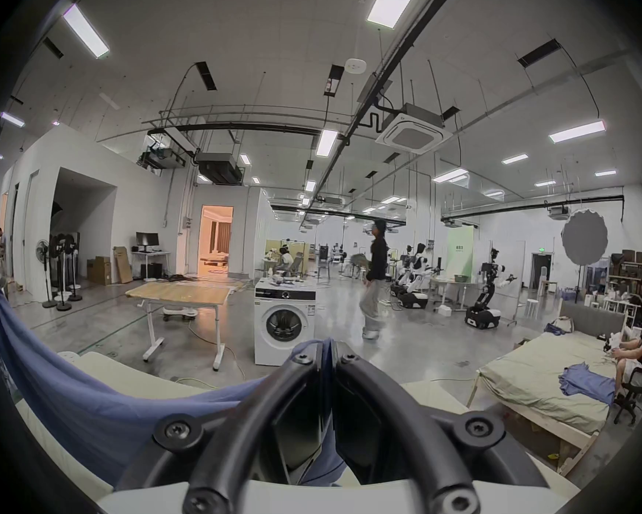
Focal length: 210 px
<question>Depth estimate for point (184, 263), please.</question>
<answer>19 feet</answer>
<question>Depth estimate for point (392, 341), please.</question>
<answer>9 feet</answer>
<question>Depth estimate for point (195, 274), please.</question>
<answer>20 feet</answer>
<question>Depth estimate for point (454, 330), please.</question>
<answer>10 feet</answer>
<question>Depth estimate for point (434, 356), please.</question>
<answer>7 feet</answer>
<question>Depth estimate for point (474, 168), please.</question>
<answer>22 feet</answer>
